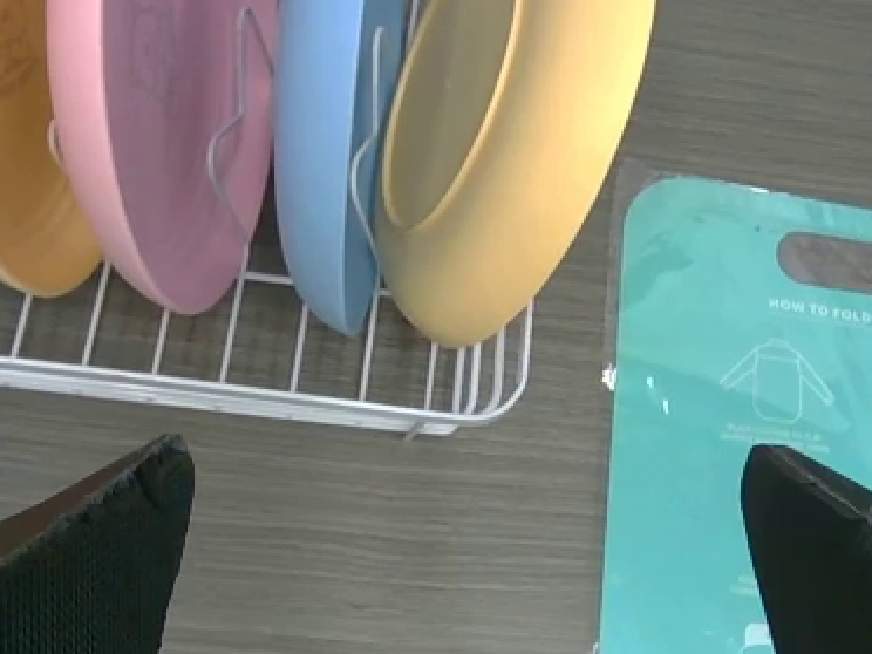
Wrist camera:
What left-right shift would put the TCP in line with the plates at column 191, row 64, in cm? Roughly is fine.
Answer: 11 left
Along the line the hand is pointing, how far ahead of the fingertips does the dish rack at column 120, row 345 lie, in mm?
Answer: 188
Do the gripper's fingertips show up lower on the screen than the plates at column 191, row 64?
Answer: yes
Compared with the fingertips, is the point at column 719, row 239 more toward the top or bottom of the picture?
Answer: top
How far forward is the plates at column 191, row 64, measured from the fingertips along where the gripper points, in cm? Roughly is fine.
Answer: 22
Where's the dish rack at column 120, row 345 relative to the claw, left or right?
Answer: left
